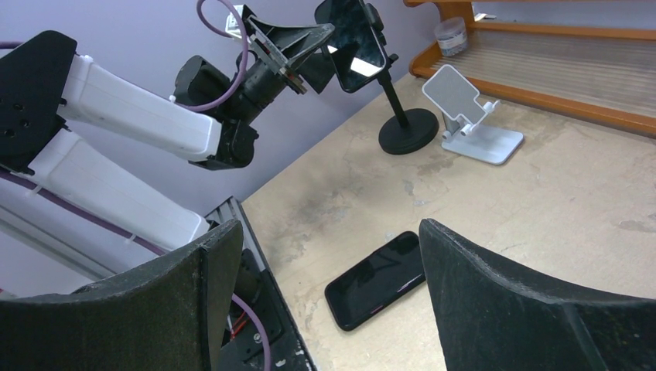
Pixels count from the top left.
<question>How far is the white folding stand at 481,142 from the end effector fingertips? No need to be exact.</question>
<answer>44 centimetres</answer>
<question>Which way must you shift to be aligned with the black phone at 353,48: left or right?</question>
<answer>Right</answer>
